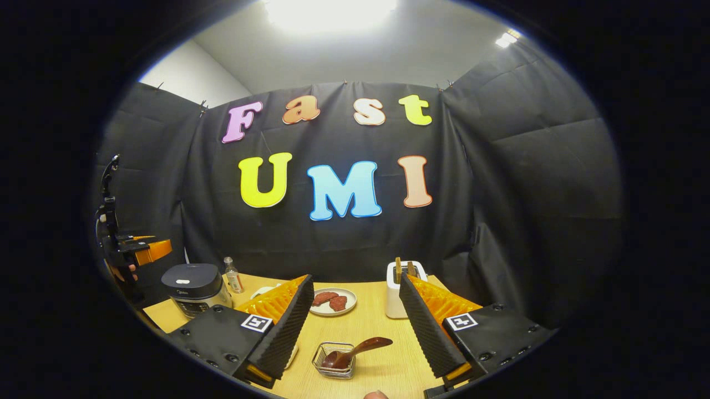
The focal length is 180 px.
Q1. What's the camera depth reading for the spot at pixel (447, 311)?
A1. approximately 3.0 inches

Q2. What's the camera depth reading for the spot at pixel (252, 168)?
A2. approximately 34.1 inches

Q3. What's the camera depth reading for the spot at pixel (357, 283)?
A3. approximately 29.1 inches

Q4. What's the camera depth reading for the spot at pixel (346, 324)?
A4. approximately 17.1 inches

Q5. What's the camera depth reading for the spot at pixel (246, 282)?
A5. approximately 27.7 inches

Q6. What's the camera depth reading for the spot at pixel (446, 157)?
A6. approximately 36.0 inches

